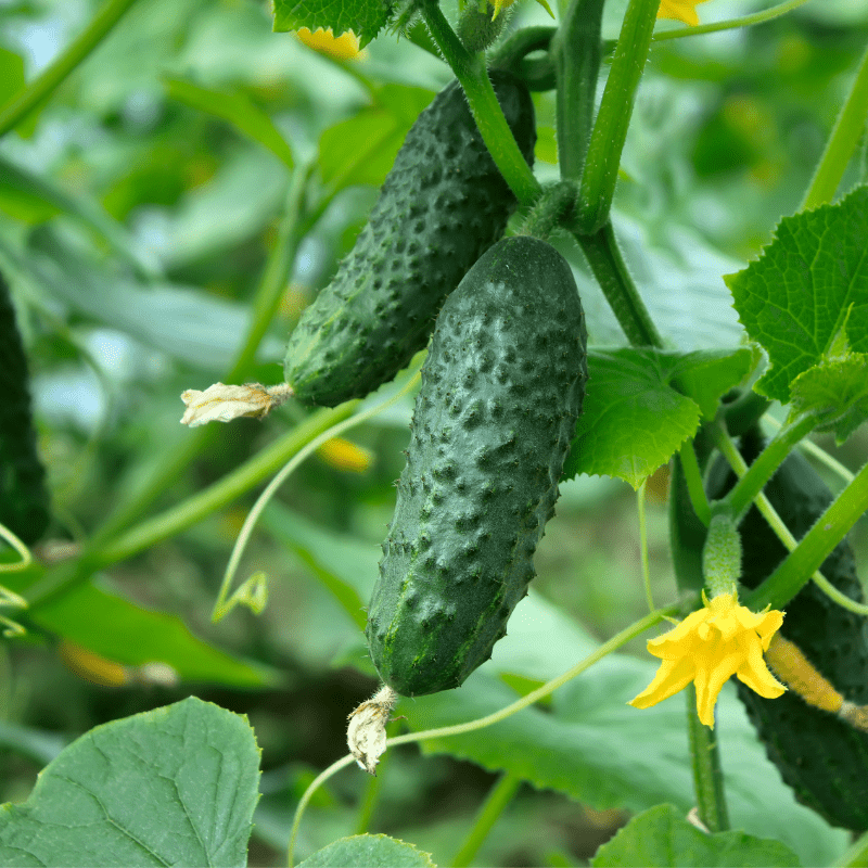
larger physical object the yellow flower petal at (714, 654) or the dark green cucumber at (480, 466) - the dark green cucumber
